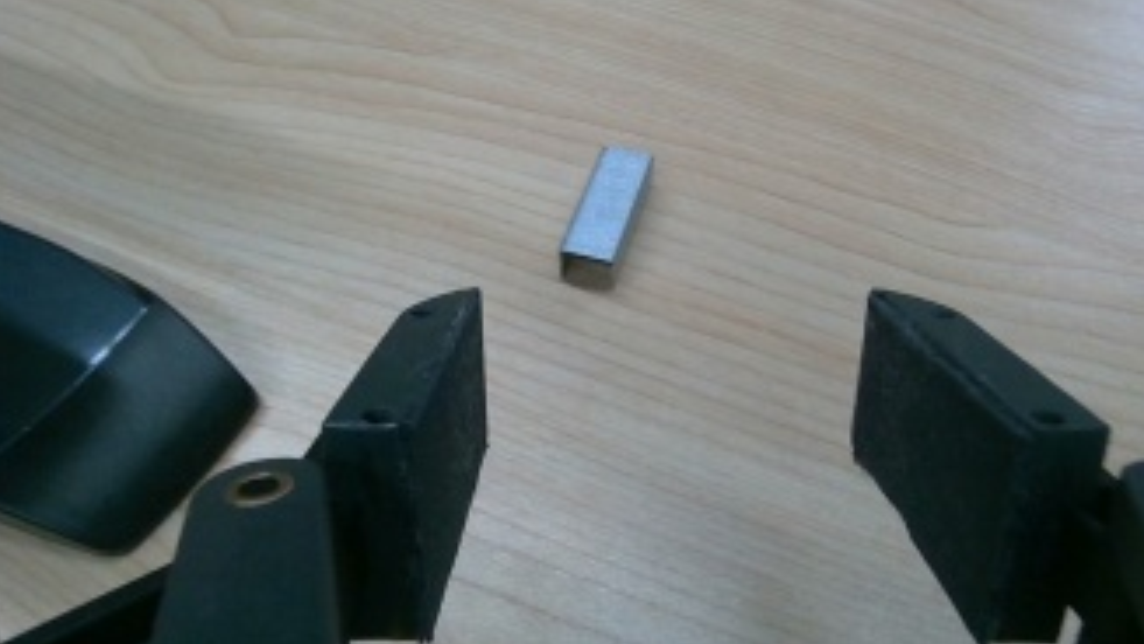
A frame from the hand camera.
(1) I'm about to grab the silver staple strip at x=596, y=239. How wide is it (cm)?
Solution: 1.3cm
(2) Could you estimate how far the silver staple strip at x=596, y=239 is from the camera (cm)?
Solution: 16.7cm
